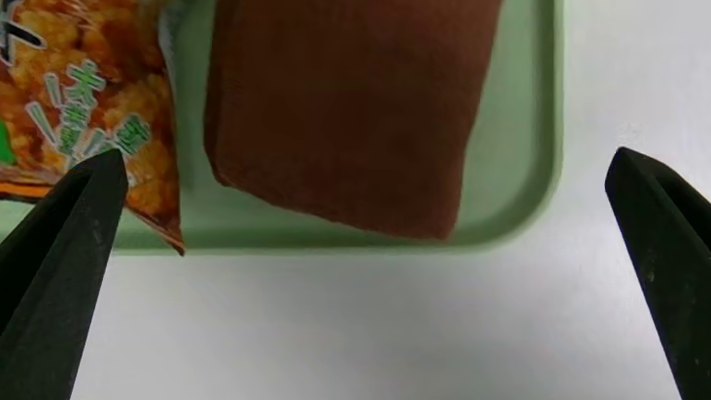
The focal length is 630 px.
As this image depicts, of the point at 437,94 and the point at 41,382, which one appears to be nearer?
the point at 41,382

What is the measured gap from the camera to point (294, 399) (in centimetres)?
26.5

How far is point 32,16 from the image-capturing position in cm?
17.8

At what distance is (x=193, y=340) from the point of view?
267 millimetres

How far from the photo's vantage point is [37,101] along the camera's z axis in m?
0.187

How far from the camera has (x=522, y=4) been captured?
221 mm

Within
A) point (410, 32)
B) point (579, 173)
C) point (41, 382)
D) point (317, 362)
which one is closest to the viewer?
point (41, 382)

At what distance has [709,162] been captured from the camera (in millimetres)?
224

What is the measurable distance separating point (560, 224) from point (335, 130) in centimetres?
10.3

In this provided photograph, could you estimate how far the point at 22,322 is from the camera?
0.244ft

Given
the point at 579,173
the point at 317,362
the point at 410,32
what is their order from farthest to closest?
the point at 317,362 > the point at 579,173 > the point at 410,32

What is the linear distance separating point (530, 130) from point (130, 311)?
0.594 ft

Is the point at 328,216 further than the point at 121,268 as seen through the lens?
No

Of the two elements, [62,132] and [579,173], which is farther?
[579,173]

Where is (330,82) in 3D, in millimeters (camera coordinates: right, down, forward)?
(-7, -33, 175)

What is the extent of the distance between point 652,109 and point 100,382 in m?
0.252

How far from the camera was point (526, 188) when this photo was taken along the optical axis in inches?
9.20

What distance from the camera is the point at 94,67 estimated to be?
0.183m

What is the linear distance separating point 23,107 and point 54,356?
13.1 cm

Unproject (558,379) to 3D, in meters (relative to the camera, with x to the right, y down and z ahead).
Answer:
(0.077, 0.069, 0.247)

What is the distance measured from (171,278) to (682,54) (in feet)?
0.688

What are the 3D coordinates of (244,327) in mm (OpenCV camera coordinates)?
(-47, 54, 262)

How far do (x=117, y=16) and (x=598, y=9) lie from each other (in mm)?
158
